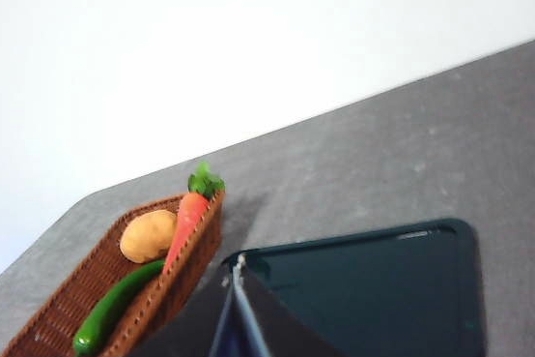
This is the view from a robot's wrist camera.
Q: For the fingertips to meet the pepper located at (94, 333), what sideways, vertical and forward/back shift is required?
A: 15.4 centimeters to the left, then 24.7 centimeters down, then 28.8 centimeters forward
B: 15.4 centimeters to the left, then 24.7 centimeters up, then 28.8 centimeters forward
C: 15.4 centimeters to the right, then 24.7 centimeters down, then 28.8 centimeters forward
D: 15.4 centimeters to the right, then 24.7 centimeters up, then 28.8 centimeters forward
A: A
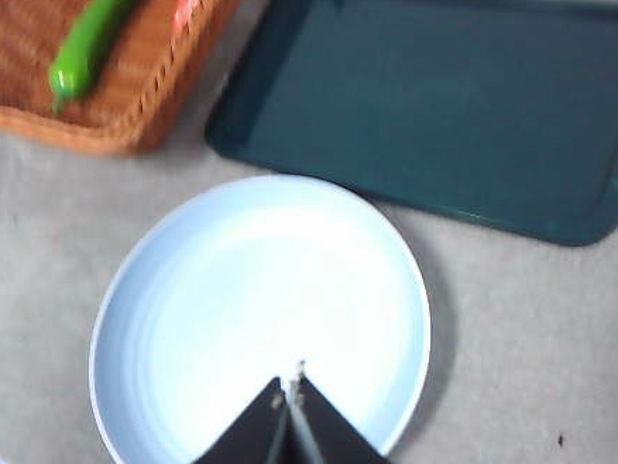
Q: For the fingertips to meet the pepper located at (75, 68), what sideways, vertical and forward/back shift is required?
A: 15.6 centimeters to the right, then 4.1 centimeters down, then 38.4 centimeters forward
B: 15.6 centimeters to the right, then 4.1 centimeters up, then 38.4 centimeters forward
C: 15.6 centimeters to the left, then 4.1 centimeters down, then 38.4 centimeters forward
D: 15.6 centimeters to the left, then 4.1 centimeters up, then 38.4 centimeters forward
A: D
